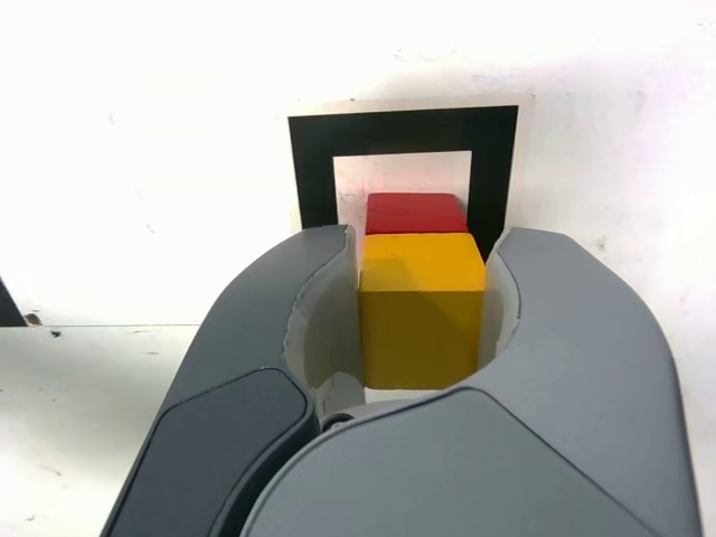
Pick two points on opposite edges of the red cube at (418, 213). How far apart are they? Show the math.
Real span ≈ 3.9 cm
Opposite edges: (367, 213), (463, 213)
Span in the image = 463 - 367 = 96 px
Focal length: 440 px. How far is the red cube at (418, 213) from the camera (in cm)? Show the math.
Distance = focal length × real span / span in the image = 440 × 3.9 / 96 = 17.9 cm
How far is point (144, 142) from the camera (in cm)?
19.6
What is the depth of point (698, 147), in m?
0.186
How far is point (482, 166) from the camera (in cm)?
19.5
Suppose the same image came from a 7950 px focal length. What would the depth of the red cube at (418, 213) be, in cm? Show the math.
Distance = focal length × real span / span in the image = 7950 × 3.9 / 96 = 323.0 cm
